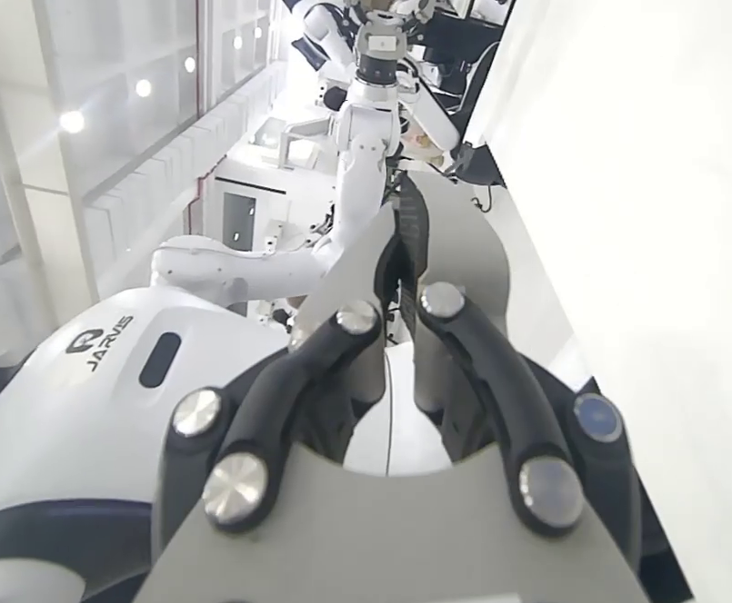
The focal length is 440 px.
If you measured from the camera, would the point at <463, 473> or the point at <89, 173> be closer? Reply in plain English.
That's the point at <463, 473>.

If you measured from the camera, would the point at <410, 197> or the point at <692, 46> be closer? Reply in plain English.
That's the point at <410, 197>.

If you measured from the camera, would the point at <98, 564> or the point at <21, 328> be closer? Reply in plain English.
That's the point at <98, 564>.

